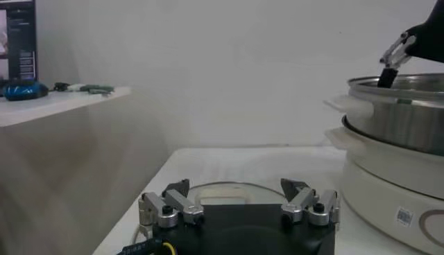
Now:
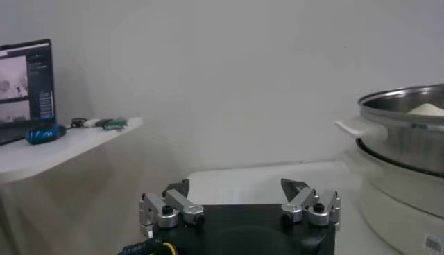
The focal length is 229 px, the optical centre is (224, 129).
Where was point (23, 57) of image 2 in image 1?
[4, 11]
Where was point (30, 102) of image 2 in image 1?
[9, 61]
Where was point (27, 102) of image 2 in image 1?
[6, 61]
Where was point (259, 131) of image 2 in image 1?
[249, 111]
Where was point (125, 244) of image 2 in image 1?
[105, 217]
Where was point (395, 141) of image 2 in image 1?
[380, 117]
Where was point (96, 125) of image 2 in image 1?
[80, 89]
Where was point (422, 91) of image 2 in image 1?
[408, 79]
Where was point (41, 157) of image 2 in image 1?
[18, 110]
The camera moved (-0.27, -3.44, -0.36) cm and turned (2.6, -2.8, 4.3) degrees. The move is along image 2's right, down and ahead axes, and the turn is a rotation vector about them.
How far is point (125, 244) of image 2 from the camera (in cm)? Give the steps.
Same point in image 1: (105, 217)
Lens distortion: small
Without the rotation = (105, 217) rotated by (-2.6, 2.8, -4.3) degrees = (124, 235)
Shift in y = 235 - 244 = -9 px, too small to triangulate
Estimated depth ≈ 85.9 cm
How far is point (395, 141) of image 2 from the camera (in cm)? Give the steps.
Same point in image 1: (380, 117)
Lens distortion: small
Without the rotation = (380, 117) rotated by (-2.6, 2.8, -4.3) degrees = (396, 115)
Shift in y = 115 - 141 = -26 px
Pixels from centre = 115 - 129 = -14 px
Depth = (focal length * move down - pixels from centre * move ahead) / shift = (229 * (-3.44) - (-14) * (-0.36)) / (-26) = (-787.76 - 5.04) / (-26) = -792.8 / (-26) = 30.5 cm
